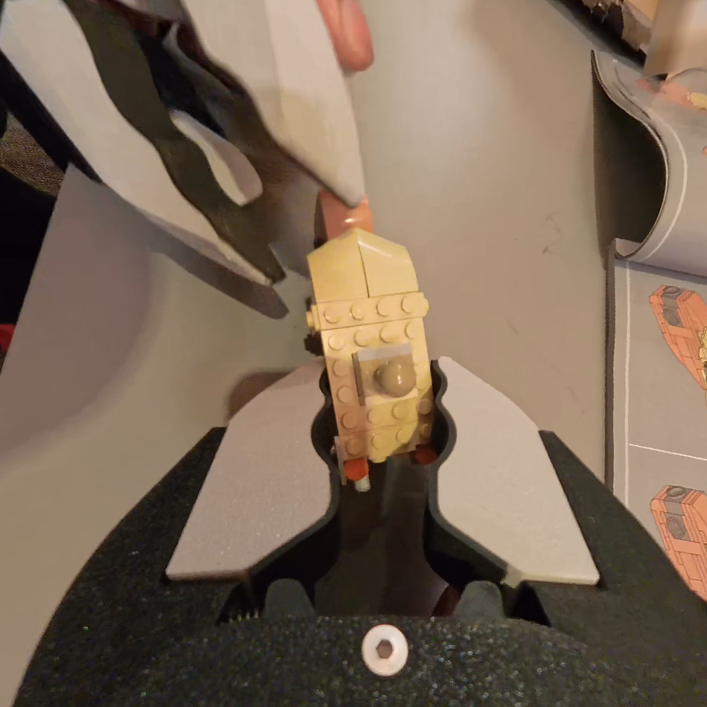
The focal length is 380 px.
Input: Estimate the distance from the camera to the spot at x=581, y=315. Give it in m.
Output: 0.173 metres.
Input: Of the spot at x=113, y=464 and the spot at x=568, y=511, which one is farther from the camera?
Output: That's the spot at x=113, y=464.
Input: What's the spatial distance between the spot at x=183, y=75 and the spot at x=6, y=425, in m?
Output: The distance is about 0.163 metres.
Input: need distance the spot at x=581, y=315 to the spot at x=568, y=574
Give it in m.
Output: They're about 0.147 metres apart.
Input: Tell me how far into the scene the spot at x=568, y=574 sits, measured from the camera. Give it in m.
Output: I'd estimate 0.057 metres.
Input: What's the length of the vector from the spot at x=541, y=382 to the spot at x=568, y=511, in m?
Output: I get 0.104 metres.
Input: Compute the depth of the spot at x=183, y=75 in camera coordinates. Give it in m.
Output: Depth: 0.188 metres.
